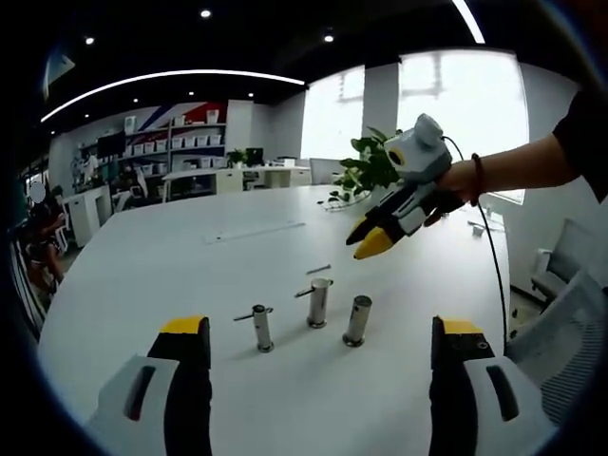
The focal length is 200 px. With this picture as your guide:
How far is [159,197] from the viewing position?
11.053 feet

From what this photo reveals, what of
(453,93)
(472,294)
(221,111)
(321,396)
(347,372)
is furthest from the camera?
(221,111)

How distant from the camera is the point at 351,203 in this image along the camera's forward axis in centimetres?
90.4

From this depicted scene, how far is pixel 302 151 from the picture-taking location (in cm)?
440.7

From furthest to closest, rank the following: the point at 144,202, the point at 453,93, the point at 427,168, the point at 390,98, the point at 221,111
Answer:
the point at 221,111 → the point at 144,202 → the point at 390,98 → the point at 453,93 → the point at 427,168

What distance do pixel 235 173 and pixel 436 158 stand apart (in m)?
3.05

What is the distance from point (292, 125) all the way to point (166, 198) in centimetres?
341.4

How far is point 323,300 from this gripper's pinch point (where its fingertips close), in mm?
108

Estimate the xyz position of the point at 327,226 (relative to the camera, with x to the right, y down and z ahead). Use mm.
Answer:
(33, -13, 594)

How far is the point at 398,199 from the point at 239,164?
133.72 inches

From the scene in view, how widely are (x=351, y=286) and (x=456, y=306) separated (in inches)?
7.57

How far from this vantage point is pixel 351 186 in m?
0.79

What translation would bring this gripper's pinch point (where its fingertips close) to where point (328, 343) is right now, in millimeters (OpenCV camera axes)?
(11, 73, 94)

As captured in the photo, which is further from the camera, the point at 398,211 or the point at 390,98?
the point at 390,98

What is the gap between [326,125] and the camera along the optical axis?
3637mm

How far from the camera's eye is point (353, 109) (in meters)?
3.01

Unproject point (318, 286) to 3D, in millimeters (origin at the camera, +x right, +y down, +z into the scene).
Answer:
(3, 60, 213)

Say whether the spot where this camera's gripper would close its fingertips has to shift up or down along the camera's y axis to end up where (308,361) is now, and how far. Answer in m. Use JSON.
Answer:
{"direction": "down", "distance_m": 0.082}

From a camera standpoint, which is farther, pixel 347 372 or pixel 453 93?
pixel 453 93

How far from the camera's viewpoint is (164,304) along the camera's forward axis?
224 mm

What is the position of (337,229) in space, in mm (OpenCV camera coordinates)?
(63, -5, 579)

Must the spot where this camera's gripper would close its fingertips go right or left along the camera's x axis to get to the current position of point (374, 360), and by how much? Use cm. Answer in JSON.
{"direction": "right", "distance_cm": 6.2}

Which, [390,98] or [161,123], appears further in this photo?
[161,123]

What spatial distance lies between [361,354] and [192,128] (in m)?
5.60

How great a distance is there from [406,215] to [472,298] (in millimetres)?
244

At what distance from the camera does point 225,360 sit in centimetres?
16.9

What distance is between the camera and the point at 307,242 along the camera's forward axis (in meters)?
0.48
